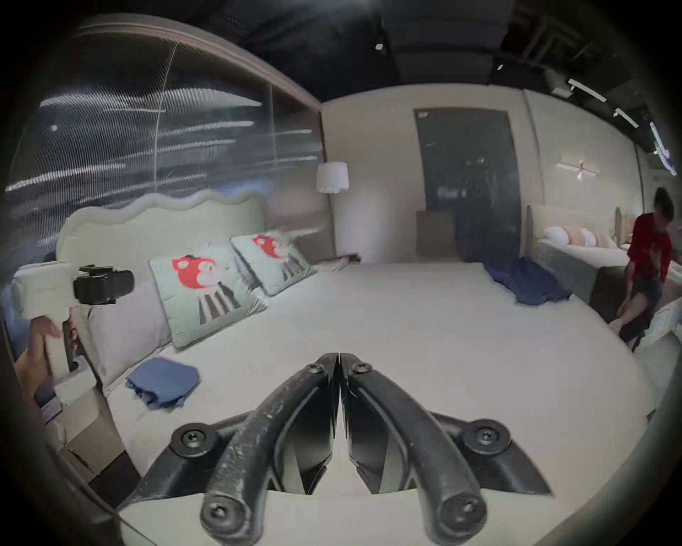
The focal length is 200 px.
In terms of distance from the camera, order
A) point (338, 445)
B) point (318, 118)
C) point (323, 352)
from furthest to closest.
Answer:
point (318, 118), point (323, 352), point (338, 445)

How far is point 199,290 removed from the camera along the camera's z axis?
0.639 metres

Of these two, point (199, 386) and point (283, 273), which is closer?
point (199, 386)

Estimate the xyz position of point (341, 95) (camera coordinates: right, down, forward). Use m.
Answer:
(0.017, -2.767, 2.345)

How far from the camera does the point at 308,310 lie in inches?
30.46

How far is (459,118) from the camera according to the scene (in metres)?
1.912

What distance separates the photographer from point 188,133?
2.854 feet

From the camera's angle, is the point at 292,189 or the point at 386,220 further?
the point at 386,220

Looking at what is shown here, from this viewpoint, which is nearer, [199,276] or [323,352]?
[323,352]

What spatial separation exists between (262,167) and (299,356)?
5.715 feet

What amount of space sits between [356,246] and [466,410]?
2785 mm

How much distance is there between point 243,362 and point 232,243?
74.2cm

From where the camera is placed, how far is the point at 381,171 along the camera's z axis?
255.5cm

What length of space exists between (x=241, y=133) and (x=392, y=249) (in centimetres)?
233.1

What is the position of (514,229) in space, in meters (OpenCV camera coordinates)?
(2.447, -0.617, 2.110)

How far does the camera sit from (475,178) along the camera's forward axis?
83.74 inches

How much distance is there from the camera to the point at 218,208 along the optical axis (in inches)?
44.63

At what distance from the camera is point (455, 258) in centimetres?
165.9

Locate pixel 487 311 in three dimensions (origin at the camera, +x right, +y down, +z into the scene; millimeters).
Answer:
(504, 130, 568)

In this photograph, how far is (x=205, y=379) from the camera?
406 mm

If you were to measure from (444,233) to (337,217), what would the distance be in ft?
5.482

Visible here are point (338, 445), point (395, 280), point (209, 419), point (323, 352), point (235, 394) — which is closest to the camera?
point (338, 445)

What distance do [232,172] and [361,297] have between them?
4.455 feet
